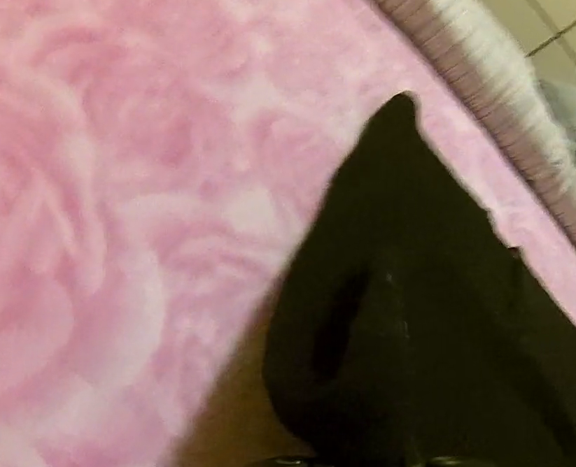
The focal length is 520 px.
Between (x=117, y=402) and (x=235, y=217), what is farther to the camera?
(x=235, y=217)

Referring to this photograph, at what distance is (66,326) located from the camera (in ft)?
0.488

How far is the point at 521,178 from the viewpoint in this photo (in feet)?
2.536

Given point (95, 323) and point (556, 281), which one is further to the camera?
point (556, 281)

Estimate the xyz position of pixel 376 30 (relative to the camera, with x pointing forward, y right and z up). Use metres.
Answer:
(0.639, 0.105, 0.268)

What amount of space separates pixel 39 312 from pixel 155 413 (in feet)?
0.157

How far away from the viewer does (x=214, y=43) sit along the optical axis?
0.334 metres

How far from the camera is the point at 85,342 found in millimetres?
150

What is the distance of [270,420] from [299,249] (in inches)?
3.77

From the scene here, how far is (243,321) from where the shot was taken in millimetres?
204

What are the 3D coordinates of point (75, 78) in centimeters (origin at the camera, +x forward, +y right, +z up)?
(21.6, -9.7, 7.2)

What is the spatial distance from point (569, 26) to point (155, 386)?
218.1cm

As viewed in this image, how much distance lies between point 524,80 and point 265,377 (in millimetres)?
736

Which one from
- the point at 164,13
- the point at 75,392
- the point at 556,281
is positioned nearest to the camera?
the point at 75,392

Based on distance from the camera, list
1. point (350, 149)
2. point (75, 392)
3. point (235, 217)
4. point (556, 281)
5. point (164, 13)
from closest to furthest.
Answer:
point (75, 392), point (235, 217), point (164, 13), point (350, 149), point (556, 281)

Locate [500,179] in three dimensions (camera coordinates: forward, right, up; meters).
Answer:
(0.669, 0.285, 0.080)

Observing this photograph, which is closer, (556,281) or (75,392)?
(75,392)

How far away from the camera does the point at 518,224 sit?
0.624m

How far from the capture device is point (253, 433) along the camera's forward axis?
17.4cm

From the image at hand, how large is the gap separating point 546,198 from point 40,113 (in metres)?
0.780

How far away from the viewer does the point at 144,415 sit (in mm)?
150

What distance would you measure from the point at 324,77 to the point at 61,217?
0.314 metres

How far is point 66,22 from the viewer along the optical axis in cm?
23.5
